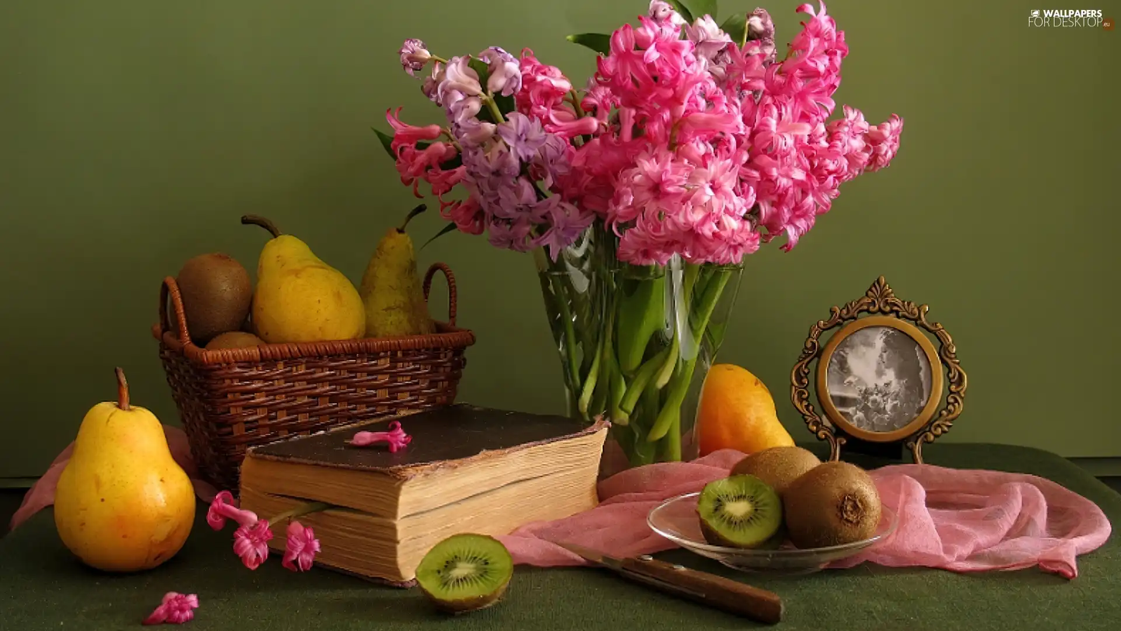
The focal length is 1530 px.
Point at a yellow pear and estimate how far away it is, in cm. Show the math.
Location: (122, 489)
Edges: (118, 368), (129, 571)
Span in the image = √((129 − 118)² + (571 − 368)²) = 203 px
Real span ≈ 11.0 cm
Depth = focal length × real span ÷ span in the image = 1530 × 11.0 ÷ 203 = 82.9 cm
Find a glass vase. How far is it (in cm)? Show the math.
Location: (636, 343)
Edges: (600, 224), (662, 459)
Span in the image = √((662 − 600)² + (459 − 224)²) = 243 px
Real span ≈ 15.5 cm
Depth = focal length × real span ÷ span in the image = 1530 × 15.5 ÷ 243 = 97.6 cm
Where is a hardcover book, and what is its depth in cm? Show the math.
Location: (425, 484)
Edges: (243, 508), (596, 460)
Span in the image = √((596 − 243)² + (508 − 460)²) = 356 px
Real span ≈ 19.9 cm
Depth = focal length × real span ÷ span in the image = 1530 × 19.9 ÷ 356 = 85.5 cm
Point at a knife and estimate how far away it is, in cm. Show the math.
Location: (692, 584)
Edges: (557, 544), (784, 611)
Span in the image = √((784 − 557)² + (611 − 544)²) = 237 px
Real span ≈ 12.1 cm
Depth = focal length × real span ÷ span in the image = 1530 × 12.1 ÷ 237 = 78.1 cm
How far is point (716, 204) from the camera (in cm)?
82.5
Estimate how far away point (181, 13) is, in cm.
116.9
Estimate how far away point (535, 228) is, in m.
0.930
